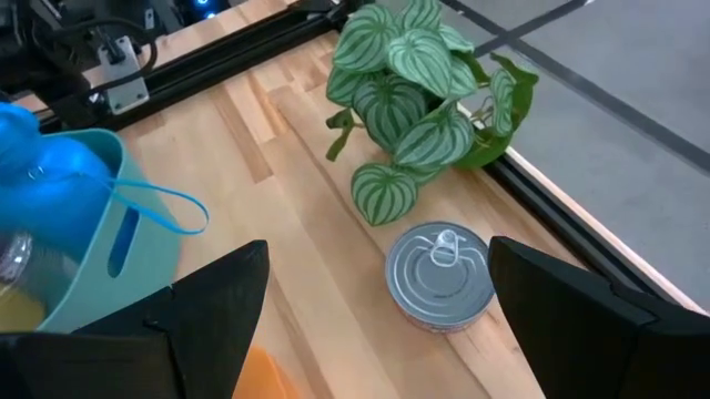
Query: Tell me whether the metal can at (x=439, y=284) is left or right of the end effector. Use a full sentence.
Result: To bring the tool in line with the metal can at (x=439, y=284), nudge it right.
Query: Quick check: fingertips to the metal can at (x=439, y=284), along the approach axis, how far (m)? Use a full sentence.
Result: The forward distance from the fingertips along the tool axis to the metal can at (x=439, y=284) is 0.142 m.
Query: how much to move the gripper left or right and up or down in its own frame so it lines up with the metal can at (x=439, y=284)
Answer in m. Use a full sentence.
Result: The gripper should go 0.056 m to the right and 0.106 m down.
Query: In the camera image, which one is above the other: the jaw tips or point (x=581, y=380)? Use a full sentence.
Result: The jaw tips appear above point (x=581, y=380) in the camera image.
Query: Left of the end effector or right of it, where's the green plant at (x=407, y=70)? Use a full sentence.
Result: Aligning the TCP with the green plant at (x=407, y=70) requires a shift to the right.
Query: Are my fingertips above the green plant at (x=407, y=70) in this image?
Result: No.
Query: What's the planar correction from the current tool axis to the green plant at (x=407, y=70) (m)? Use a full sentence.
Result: The gripper should go 0.029 m to the right and 0.050 m up.
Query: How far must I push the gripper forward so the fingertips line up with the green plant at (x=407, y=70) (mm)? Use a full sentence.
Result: Moving straight along its axis, the tool tip reaches the level of the green plant at (x=407, y=70) after 182 mm.
